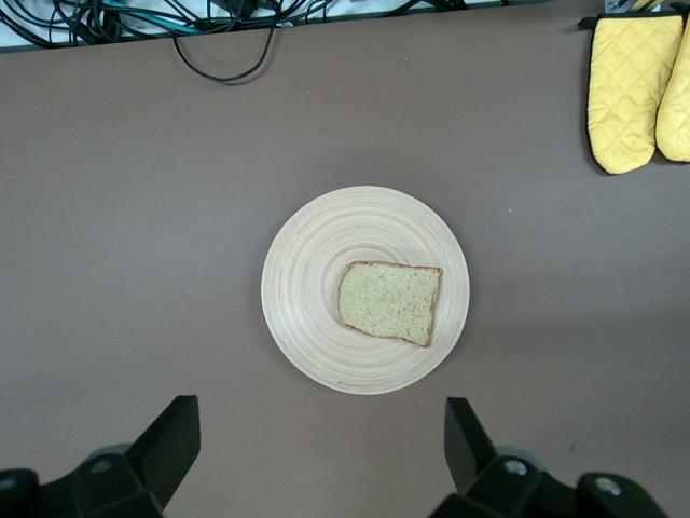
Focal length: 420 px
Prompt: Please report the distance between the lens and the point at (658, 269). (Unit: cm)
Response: 63

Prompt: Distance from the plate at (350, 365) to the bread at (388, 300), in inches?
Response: 4

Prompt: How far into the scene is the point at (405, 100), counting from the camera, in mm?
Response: 639

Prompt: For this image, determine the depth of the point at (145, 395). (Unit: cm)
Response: 65

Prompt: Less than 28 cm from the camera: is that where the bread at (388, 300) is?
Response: no

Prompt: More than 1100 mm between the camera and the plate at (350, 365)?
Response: no

